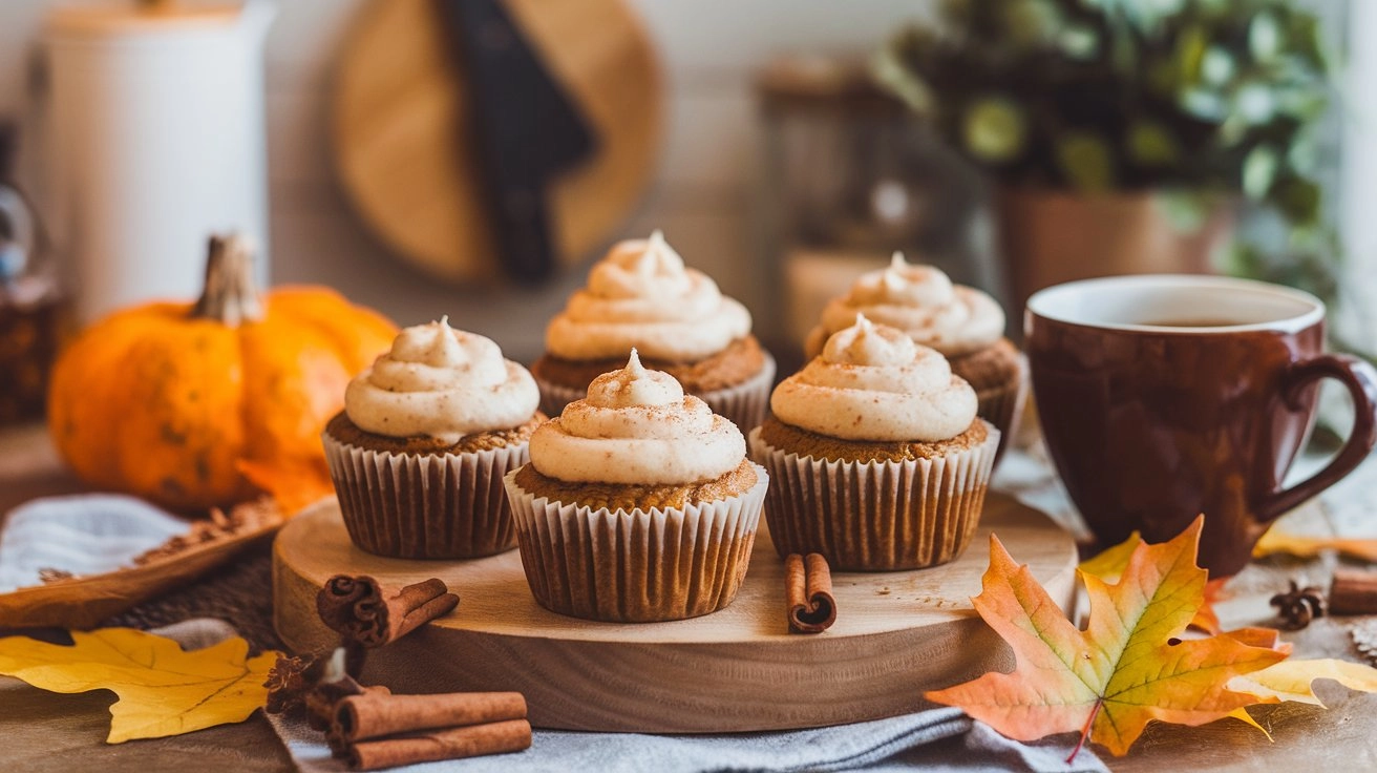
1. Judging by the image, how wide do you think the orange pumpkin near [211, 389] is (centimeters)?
around 13.3 cm
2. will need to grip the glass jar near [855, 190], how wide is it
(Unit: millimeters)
around 101 mm
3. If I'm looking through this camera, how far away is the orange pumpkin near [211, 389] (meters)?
around 0.842 m
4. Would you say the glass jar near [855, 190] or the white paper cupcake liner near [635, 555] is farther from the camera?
the glass jar
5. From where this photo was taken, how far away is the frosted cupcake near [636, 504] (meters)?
around 0.640 m
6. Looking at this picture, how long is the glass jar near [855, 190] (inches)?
around 6.1 in
